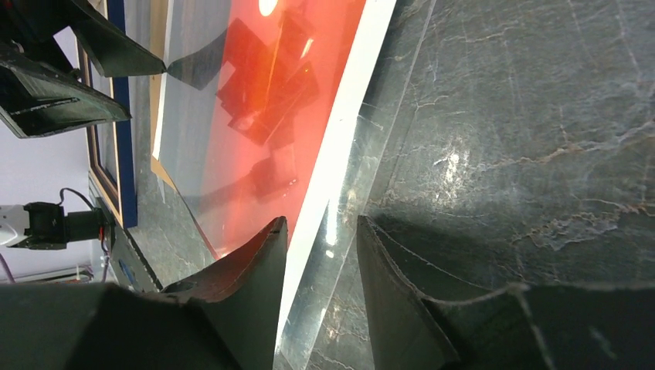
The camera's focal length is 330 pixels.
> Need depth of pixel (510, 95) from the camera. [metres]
0.104
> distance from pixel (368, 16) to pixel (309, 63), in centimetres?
4.1
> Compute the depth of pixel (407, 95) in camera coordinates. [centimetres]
13.2
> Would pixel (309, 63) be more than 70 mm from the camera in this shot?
Yes
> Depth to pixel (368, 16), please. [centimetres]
13.8
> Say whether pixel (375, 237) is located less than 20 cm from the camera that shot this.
Yes
